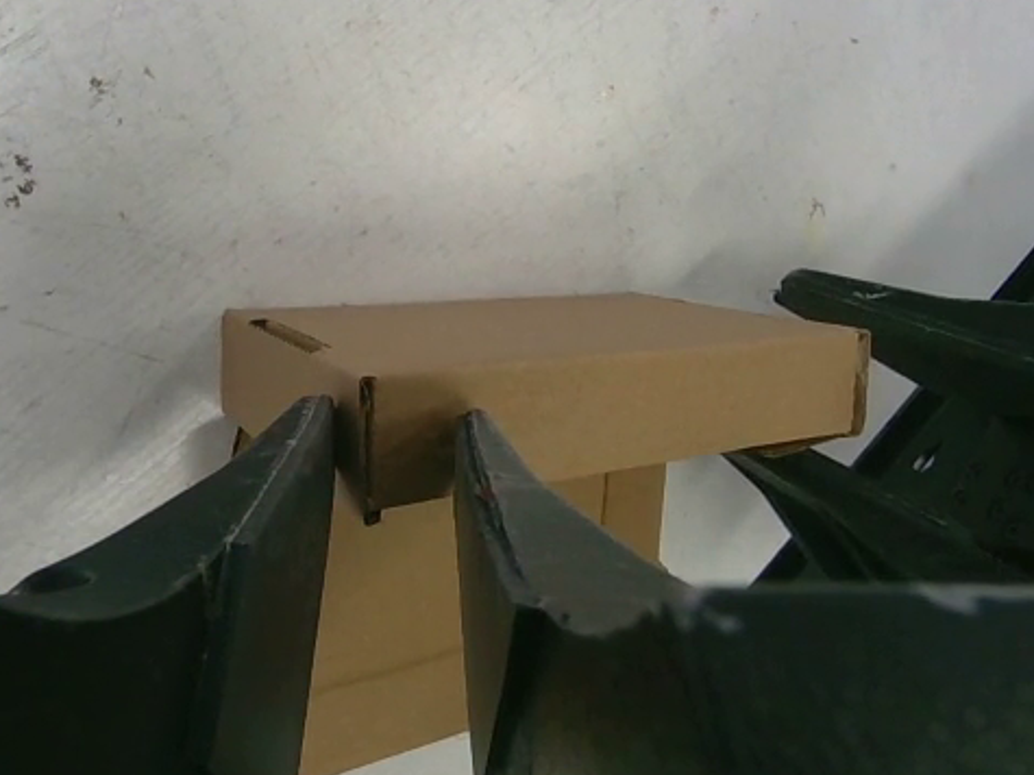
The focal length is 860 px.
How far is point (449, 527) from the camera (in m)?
0.247
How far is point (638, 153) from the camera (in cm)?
26.5
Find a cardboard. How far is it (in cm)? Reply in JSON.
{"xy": [614, 382], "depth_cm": 16.5}
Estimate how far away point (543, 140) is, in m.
0.247
